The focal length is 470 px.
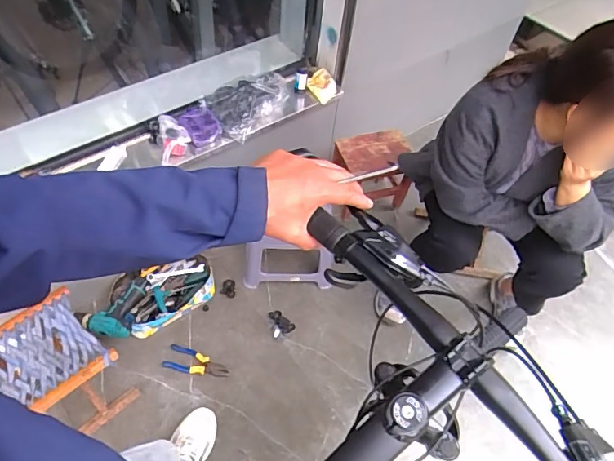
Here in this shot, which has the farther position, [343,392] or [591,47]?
[343,392]

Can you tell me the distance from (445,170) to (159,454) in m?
0.83

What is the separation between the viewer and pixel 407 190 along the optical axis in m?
1.69

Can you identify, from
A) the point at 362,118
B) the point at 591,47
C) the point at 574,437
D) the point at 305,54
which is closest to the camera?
the point at 574,437

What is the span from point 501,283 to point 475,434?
464mm

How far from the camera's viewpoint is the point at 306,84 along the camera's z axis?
1507 mm

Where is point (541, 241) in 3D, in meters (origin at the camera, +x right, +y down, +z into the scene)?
(0.579, 0.028, 1.171)

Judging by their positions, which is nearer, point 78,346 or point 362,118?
point 78,346

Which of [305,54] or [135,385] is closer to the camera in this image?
[135,385]

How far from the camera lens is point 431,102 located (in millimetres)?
1901

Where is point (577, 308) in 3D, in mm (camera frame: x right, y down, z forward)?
(896, 259, 1575)

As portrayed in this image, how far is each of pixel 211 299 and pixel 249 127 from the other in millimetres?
561

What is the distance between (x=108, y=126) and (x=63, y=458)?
111.0 cm

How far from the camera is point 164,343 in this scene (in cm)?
140.3

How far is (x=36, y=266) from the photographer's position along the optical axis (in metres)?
0.37

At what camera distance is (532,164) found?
106.1 cm

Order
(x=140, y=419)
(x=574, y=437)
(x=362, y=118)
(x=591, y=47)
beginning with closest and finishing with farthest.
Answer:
(x=574, y=437) < (x=591, y=47) < (x=140, y=419) < (x=362, y=118)

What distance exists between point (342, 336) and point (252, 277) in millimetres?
346

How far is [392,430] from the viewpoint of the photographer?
44.9 centimetres

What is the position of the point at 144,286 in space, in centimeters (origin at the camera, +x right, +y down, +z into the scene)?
(-49.9, 17.2, 142.7)

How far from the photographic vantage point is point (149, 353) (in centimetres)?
138.7

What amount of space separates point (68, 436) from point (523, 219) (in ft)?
3.46

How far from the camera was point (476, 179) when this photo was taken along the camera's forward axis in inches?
43.15
